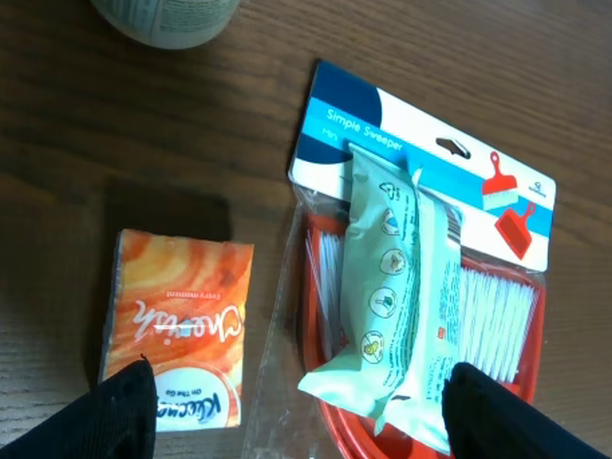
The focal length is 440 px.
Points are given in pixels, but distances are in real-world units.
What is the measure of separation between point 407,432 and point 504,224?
14.7 centimetres

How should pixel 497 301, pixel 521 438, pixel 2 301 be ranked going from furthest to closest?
1. pixel 497 301
2. pixel 2 301
3. pixel 521 438

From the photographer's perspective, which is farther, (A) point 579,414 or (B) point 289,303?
(A) point 579,414

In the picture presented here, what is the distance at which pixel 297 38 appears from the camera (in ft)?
0.756

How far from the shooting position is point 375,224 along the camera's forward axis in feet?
0.664

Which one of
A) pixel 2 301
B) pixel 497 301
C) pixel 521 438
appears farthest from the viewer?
pixel 497 301

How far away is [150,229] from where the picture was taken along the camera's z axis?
19.0 cm

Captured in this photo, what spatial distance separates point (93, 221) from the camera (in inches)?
7.09

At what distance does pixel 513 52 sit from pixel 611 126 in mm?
118

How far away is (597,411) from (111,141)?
0.370 meters

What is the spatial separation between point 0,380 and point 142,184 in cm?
9.3

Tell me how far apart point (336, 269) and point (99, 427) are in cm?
15.2

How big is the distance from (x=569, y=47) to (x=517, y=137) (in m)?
0.103

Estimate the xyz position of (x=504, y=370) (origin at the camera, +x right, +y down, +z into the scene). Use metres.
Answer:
(0.117, 0.083, 0.257)

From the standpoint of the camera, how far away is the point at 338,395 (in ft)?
0.598

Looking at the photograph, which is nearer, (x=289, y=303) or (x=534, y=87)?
(x=289, y=303)

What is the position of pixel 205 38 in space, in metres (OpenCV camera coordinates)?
(-0.046, -0.087, 0.196)

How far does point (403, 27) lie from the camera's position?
0.263 m

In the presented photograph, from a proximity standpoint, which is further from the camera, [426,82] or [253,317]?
[426,82]

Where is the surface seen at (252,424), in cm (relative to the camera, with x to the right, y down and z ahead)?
(-2.5, 8.9, 19.7)

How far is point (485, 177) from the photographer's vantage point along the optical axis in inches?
10.72

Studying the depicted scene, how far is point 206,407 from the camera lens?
0.542 feet

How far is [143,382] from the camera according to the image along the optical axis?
0.292 ft
